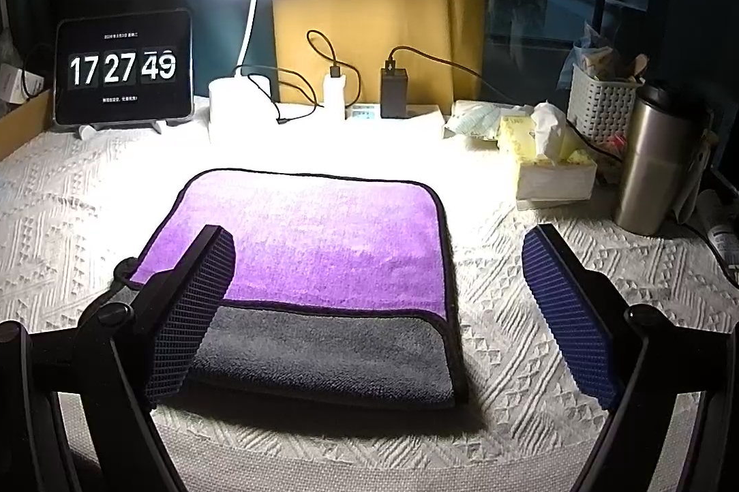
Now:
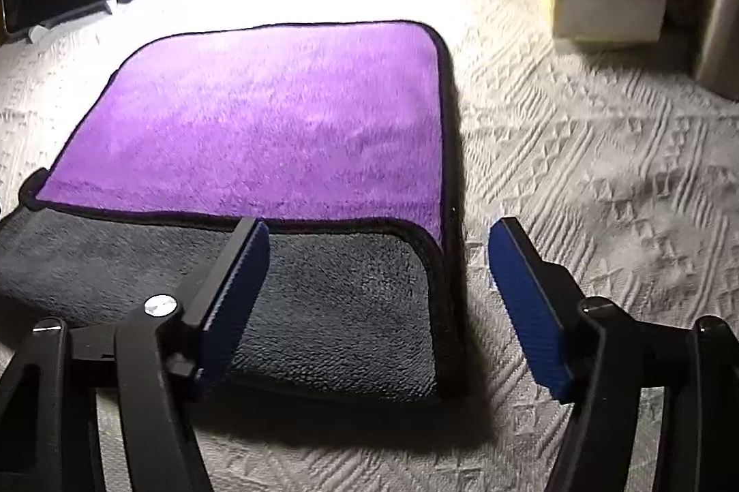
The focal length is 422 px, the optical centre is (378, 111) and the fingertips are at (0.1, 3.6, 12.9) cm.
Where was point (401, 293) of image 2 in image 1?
[427, 349]
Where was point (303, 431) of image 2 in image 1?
[371, 428]
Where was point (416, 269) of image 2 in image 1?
[435, 336]
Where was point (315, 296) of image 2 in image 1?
[375, 351]
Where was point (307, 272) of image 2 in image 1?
[368, 339]
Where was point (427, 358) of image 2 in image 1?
[447, 379]
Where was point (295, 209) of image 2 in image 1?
[353, 304]
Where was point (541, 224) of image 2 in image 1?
[505, 315]
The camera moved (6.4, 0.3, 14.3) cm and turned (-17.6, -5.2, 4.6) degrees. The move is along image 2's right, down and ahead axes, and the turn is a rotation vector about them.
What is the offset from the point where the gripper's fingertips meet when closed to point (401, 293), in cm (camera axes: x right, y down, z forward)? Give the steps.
Same point in image 1: (427, 349)
Lens distortion: too large to triangulate
Depth by eye: about 17.2 cm
Right of the camera: about 1.0 cm
Down from the camera: about 7.9 cm
From the fingertips = (right, down, depth) - fingertips = (1.0, 7.9, 17.2) - (0.1, 3.6, 12.9) = (0.9, 4.3, 4.3) cm
Between the fingers? no
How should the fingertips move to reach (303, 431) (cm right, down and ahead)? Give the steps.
Same point in image 1: (371, 428)
Lens distortion: too large to triangulate
Depth by eye: about 13.6 cm
Right of the camera: about -3.2 cm
Down from the camera: about 13.3 cm
From the fingertips = (right, down, depth) - fingertips = (-3.2, 13.3, 13.6) - (0.1, 3.6, 12.9) = (-3.3, 9.7, 0.7) cm
Between the fingers? no
